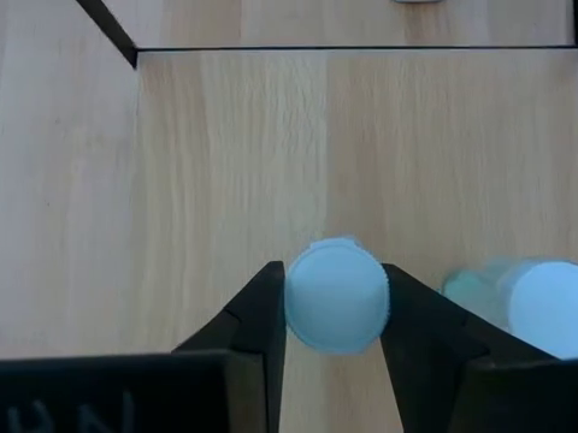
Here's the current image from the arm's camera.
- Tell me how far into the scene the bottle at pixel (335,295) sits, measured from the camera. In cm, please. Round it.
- Approximately 10 cm
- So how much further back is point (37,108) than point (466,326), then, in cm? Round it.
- Approximately 16 cm
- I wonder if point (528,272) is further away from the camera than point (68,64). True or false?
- False
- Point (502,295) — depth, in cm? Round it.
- Approximately 10 cm
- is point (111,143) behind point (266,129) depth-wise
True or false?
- True
